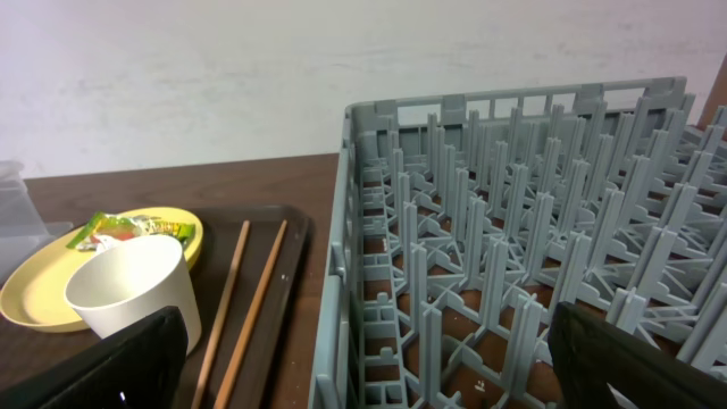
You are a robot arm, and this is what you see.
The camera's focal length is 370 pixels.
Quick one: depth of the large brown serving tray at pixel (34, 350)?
about 310 millimeters

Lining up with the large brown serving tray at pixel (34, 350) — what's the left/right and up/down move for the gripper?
left: 277 millimeters; down: 172 millimeters

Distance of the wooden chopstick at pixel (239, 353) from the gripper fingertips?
about 225 millimeters

